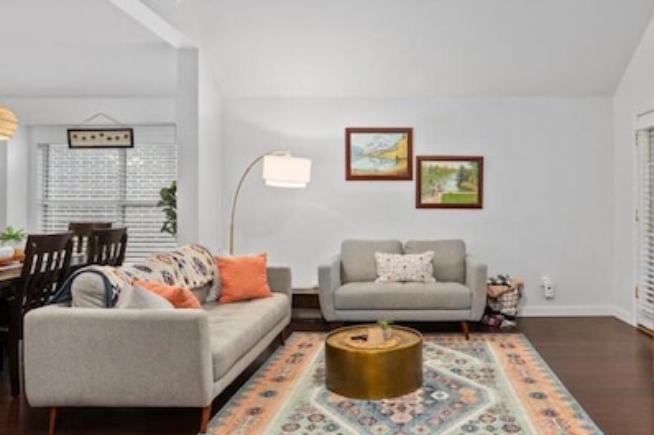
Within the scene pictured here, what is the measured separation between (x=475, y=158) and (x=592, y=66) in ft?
4.88

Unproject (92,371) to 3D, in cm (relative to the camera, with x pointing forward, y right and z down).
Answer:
(305, -120, 80)

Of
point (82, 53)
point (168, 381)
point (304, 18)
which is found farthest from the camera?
point (82, 53)

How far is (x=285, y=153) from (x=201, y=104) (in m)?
0.92

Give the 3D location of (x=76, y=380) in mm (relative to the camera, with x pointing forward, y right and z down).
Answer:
(3069, -1292, 846)

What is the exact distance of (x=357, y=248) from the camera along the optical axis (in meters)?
5.55

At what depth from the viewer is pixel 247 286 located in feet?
14.9

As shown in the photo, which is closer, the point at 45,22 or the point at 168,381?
the point at 168,381

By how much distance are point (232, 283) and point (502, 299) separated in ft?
8.11

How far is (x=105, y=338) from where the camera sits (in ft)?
9.91

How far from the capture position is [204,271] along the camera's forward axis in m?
4.51

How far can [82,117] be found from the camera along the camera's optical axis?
6.68 meters

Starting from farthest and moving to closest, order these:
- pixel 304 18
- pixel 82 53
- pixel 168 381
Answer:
pixel 82 53
pixel 304 18
pixel 168 381

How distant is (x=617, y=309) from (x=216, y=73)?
15.7 ft

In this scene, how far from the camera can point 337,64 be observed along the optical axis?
5.39m

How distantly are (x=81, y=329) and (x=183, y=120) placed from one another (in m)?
2.70

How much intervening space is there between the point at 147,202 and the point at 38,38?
2048 mm

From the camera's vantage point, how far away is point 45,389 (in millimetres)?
3102

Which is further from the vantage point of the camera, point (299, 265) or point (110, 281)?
point (299, 265)

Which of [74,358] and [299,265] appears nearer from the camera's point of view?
[74,358]

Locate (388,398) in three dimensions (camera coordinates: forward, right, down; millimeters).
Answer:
(3323, 387, 1098)

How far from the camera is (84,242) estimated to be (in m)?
5.39

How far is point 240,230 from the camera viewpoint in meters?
6.12
